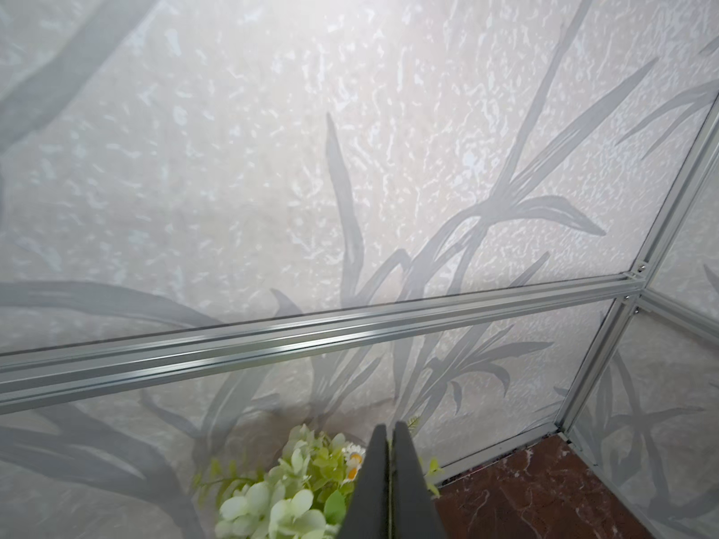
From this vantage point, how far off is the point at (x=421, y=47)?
Approximately 10.8 inches
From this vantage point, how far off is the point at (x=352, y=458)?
Approximately 11.0 inches
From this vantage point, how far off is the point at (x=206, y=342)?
Approximately 11.9 inches
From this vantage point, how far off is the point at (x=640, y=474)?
Approximately 23.7 inches
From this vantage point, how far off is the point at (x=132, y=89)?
Approximately 9.0 inches
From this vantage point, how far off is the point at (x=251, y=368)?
Approximately 14.4 inches
